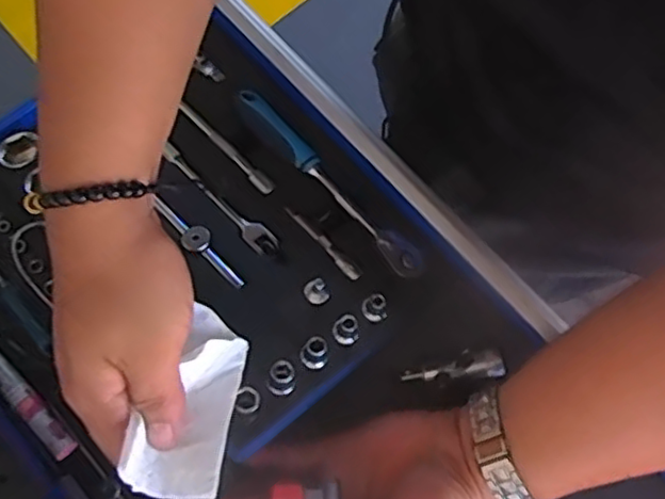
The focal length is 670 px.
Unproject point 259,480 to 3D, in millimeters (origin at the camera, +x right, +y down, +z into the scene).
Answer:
(-41, 136, 413)

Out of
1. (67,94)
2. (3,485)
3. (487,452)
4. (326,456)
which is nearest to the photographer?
(67,94)

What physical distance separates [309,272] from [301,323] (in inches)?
1.47

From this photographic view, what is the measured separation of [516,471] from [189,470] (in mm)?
172

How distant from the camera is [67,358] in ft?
1.04

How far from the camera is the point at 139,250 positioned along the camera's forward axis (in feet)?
1.01

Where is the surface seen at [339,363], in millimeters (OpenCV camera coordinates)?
(6, 68, 414)

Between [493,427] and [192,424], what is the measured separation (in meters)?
0.16

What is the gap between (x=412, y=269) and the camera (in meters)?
0.45

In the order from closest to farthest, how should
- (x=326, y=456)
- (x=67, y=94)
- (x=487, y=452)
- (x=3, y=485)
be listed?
(x=67, y=94), (x=487, y=452), (x=326, y=456), (x=3, y=485)

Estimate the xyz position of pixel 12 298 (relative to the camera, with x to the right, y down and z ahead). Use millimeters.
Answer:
(-205, 30, 459)

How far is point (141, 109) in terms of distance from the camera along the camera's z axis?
0.33 metres

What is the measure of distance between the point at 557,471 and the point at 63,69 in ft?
1.04

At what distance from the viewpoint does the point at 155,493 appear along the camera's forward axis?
328 mm

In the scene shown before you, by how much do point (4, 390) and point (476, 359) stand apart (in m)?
0.30

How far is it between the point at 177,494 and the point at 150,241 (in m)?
0.12

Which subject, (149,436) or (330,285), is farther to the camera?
(330,285)

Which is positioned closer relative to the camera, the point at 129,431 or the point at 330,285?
the point at 129,431

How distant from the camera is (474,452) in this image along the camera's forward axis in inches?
14.90

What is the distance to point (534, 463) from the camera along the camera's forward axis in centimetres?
36.2

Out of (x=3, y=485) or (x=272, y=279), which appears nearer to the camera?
(x=272, y=279)

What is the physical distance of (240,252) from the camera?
0.45m

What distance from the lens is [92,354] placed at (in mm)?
307
